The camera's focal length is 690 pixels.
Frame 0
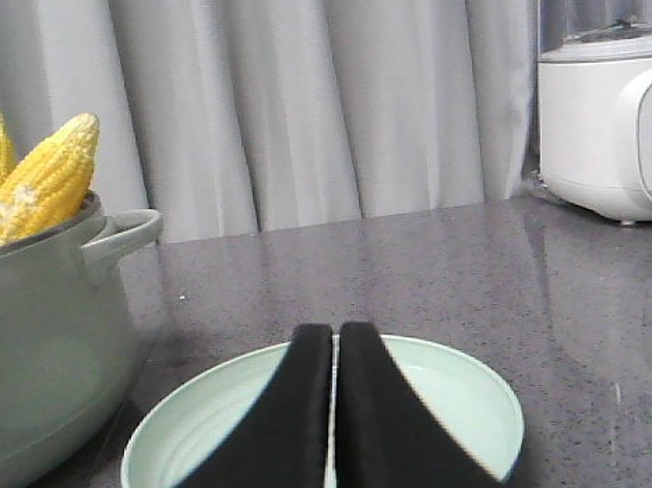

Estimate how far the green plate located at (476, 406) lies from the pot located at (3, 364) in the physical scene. 9.3 in
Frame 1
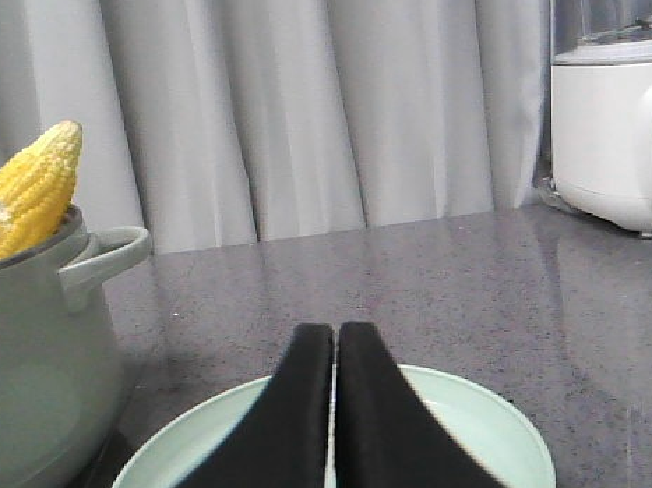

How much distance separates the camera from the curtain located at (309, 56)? 29.4 in
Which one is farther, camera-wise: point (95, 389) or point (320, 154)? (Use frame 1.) Point (320, 154)
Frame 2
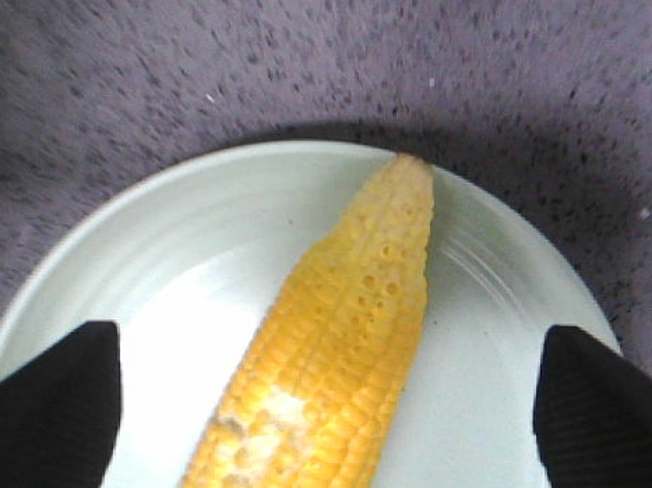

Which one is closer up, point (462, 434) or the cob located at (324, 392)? The cob located at (324, 392)
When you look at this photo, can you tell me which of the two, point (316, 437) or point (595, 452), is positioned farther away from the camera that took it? Point (316, 437)
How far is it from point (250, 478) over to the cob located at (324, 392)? 1.1 in
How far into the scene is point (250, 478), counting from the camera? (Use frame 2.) 6.7 in
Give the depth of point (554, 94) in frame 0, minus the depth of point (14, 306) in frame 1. 15.5 in
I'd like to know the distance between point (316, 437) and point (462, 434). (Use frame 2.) 2.5 in
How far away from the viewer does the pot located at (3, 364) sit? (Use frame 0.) 13.3 in
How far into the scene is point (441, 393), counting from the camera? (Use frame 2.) 8.3 in
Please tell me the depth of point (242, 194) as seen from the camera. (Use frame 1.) 31.4 in
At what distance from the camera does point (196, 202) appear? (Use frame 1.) 31.9 in
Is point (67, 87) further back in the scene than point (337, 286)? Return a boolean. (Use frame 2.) True
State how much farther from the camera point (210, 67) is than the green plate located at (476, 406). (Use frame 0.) 16.4 in
